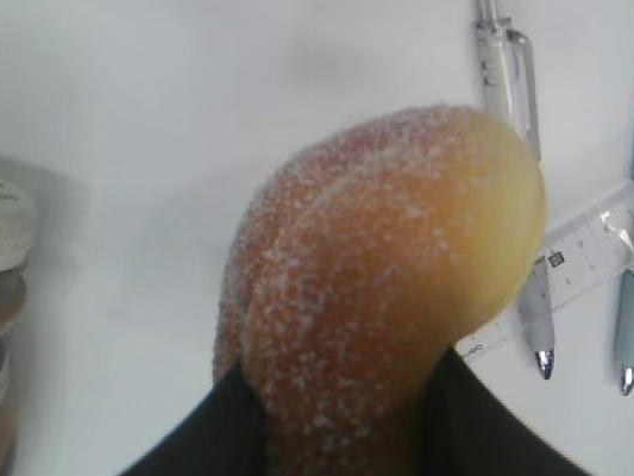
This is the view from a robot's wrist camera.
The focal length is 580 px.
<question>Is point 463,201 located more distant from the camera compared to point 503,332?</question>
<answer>no</answer>
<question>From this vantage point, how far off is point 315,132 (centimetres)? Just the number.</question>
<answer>19.2</answer>
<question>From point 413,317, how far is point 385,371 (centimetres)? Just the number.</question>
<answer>0.9</answer>
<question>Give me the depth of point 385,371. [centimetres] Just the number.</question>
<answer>8.8</answer>
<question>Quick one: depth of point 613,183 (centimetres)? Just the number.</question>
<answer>20.8</answer>
